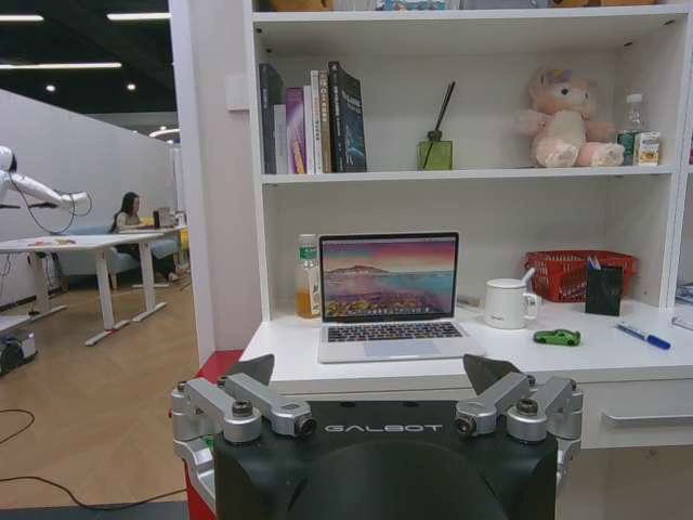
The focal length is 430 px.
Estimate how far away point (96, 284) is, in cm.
516.6
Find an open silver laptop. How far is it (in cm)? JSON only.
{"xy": [389, 294], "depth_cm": 94.5}
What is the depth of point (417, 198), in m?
1.227
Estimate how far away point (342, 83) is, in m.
1.027
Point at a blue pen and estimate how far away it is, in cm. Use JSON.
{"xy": [644, 337], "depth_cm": 83.6}
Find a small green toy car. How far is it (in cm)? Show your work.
Pixel: (558, 337)
Endpoints: (533, 337), (580, 337)
Span in the image = 580 − 533 = 47 px
Actual span ≈ 8.5 cm
Distance from the camera = focal length × actual span / span in the image = 430 × 8.5 / 47 = 77.8 cm
